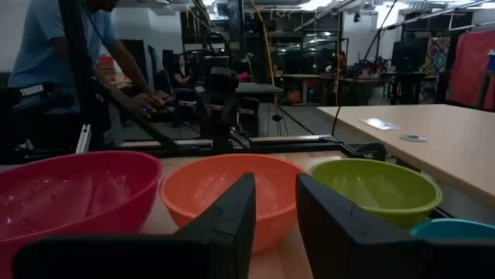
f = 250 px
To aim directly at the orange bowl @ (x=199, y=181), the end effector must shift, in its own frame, down.
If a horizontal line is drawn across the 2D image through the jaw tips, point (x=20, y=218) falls below it.
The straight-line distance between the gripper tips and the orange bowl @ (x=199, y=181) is 14 inches.
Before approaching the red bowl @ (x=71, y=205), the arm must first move 12 inches to the left and 7 inches down.
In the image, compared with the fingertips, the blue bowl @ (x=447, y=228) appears lower.
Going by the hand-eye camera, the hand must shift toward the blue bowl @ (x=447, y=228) down.
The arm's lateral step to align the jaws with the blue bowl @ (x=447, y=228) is 9 inches to the right.
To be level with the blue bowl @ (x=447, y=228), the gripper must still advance 6 inches.
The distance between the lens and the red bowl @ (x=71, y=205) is 16 inches.
